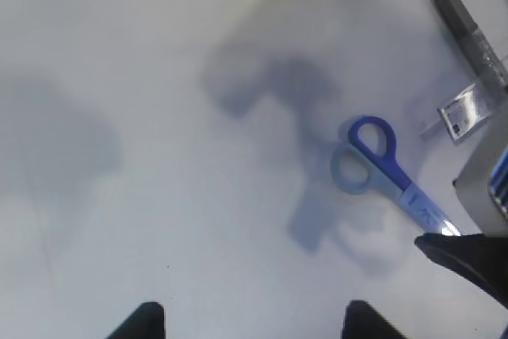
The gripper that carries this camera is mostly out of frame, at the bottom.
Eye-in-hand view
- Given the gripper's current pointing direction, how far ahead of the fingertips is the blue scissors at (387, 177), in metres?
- About 0.168 m.
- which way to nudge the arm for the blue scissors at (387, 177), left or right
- Right!
